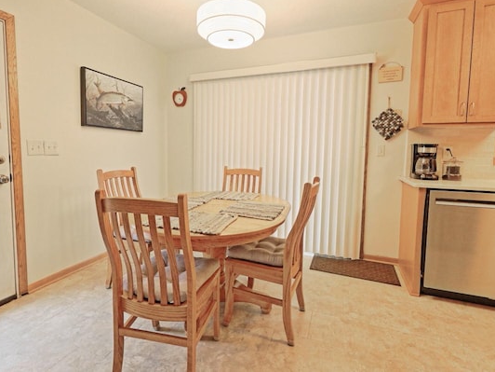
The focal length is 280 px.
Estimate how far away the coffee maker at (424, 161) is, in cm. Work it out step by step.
Edges: (424, 143), (424, 179)
Physical size ≈ 31.2 cm
Size in pixels = 179 - 143 = 36 px
Depth = focal length * physical size / size in pixels = 280 * 31.2 / 36 = 242.7 cm
